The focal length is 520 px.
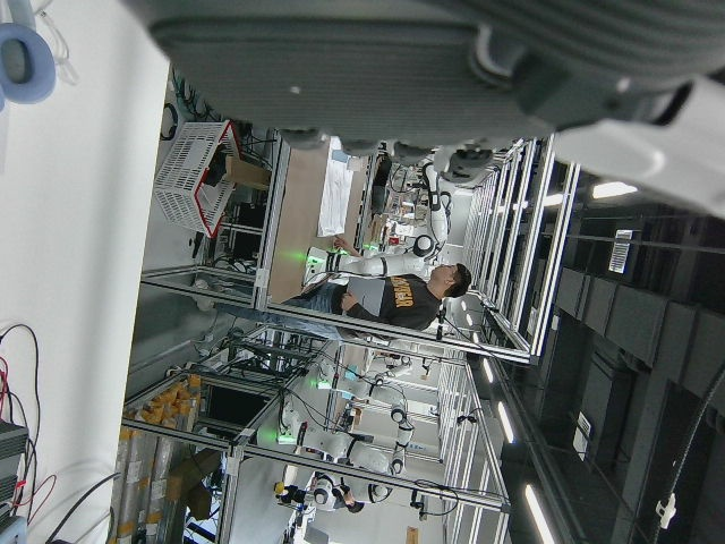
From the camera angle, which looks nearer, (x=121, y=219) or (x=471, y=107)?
(x=471, y=107)

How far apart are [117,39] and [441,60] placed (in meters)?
1.027

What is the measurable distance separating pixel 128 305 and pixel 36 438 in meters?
0.284

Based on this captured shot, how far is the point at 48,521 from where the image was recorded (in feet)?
3.219

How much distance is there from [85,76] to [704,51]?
1.022m

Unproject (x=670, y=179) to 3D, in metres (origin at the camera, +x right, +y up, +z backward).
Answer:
(0.062, 0.018, -0.106)

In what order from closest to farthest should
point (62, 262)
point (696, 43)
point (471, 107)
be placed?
point (696, 43) < point (471, 107) < point (62, 262)

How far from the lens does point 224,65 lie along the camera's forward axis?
0.100 metres

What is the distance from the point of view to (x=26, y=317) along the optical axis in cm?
89.0

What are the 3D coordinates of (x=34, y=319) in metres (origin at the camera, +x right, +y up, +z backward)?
(-0.569, -0.085, -0.901)

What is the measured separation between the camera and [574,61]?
79 millimetres

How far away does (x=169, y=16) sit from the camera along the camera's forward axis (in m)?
0.092

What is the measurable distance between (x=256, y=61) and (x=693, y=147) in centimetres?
8.4

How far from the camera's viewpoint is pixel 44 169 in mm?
868

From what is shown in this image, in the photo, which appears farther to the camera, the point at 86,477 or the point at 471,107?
the point at 86,477

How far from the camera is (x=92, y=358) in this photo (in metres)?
1.006

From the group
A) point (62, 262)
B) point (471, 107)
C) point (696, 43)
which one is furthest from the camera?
point (62, 262)

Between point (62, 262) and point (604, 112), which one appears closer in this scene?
point (604, 112)

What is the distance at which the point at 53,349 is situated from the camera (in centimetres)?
93.9

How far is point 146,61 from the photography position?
3.257 feet

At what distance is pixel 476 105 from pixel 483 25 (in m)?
0.020

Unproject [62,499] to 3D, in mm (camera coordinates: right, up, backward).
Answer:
(-577, -439, -999)

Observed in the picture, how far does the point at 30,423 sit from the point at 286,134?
1.023m
